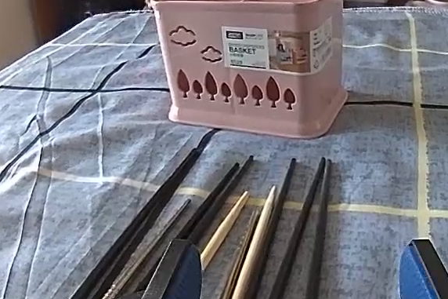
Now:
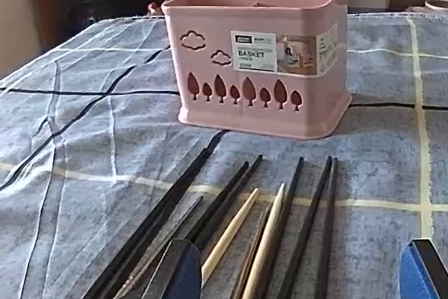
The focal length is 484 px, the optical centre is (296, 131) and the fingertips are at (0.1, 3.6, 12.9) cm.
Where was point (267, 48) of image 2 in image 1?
[259, 44]
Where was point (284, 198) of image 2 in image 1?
[275, 201]
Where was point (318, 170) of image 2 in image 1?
[311, 172]
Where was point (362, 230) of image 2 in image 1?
[355, 237]
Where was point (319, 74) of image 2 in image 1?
[312, 71]
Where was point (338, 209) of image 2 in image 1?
[331, 214]
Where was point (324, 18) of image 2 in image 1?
[318, 13]
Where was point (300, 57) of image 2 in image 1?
[293, 54]
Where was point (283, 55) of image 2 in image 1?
[276, 51]
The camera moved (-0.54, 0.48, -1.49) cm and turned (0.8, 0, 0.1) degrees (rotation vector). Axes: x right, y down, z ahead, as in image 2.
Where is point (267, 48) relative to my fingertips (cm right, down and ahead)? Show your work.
Same point in image 1: (259, 44)
Lens distortion: small
Without the rotation = (259, 44) rotated by (-0.8, 0, -0.1) degrees = (259, 51)
Disparity in x = 259 − 267 = -8 px, too small to triangulate
Depth ≈ 37.5 cm
Right of the camera = (x − centre x) × depth ÷ focal length = (267 − 296) × 37.5 ÷ 484 = -2.2 cm
Down from the camera = (y − centre y) × depth ÷ focal length = (48 − 131) × 37.5 ÷ 484 = -6.4 cm
From the fingertips = (right, down, depth) − fingertips = (-2.2, -6.4, 37.5) − (0.1, 3.6, 12.9) = (-2.3, -10.0, 24.6) cm
Would closing now pinch that exact spot? no
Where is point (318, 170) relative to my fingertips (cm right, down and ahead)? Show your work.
Same point in image 1: (311, 172)
Lens distortion: small
Without the rotation = (311, 172) rotated by (-0.8, 0, -0.1) degrees = (311, 179)
Disparity in y = 179 − 170 = 9 px, too small to triangulate
Depth ≈ 35.0 cm
Right of the camera = (x − centre x) × depth ÷ focal length = (318 − 296) × 35.0 ÷ 484 = 1.6 cm
Down from the camera = (y − centre y) × depth ÷ focal length = (170 − 131) × 35.0 ÷ 484 = 2.8 cm
From the fingertips = (right, down, depth) − fingertips = (1.6, 2.8, 35.0) − (0.1, 3.6, 12.9) = (1.5, -0.8, 22.1) cm
Would closing now pinch that exact spot? no
